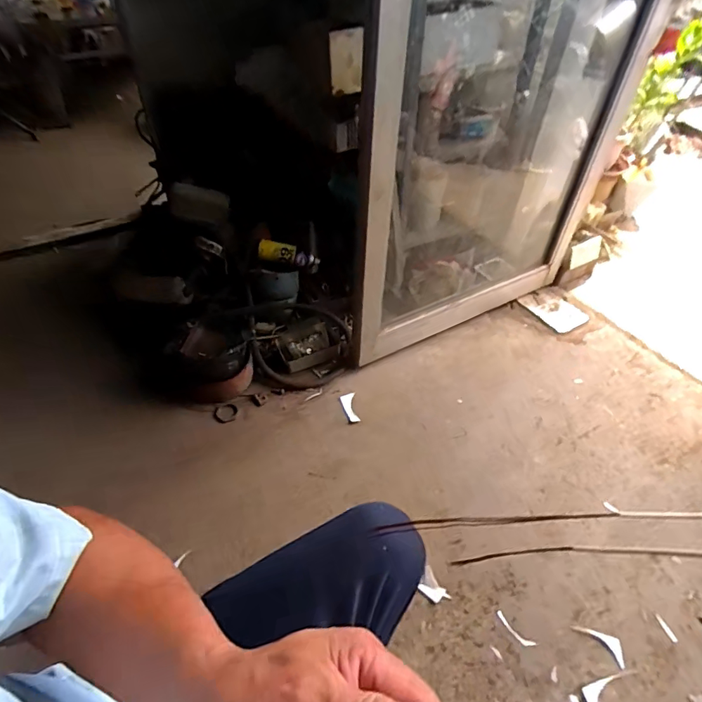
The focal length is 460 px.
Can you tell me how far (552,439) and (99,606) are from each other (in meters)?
1.080

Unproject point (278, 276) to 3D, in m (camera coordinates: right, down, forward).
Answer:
(-0.210, -0.217, 1.321)

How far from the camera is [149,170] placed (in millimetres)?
1882

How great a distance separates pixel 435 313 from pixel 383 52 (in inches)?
28.61

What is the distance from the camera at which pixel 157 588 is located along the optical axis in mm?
298

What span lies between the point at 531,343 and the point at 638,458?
416 mm

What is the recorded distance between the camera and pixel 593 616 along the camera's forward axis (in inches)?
34.05

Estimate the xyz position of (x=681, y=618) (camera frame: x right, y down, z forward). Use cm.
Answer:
(61.8, 50.1, 86.6)

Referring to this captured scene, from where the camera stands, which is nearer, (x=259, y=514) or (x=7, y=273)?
(x=259, y=514)

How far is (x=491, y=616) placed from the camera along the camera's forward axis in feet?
2.836

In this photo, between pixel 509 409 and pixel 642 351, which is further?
pixel 642 351

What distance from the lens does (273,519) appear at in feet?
3.280

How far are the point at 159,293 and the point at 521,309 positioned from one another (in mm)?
1130

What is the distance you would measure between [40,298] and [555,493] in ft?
5.393

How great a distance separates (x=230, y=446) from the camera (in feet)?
3.735

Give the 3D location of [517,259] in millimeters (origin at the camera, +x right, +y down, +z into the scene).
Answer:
(554, -307, 1539)

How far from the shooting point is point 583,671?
80.4 cm

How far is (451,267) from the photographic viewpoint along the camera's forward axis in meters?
1.371

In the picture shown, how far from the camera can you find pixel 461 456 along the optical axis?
43.47 inches

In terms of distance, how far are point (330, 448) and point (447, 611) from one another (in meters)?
0.432

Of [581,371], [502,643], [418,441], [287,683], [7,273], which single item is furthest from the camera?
[7,273]

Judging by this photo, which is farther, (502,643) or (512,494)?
(512,494)

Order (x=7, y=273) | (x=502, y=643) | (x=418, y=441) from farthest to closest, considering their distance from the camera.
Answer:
1. (x=7, y=273)
2. (x=418, y=441)
3. (x=502, y=643)
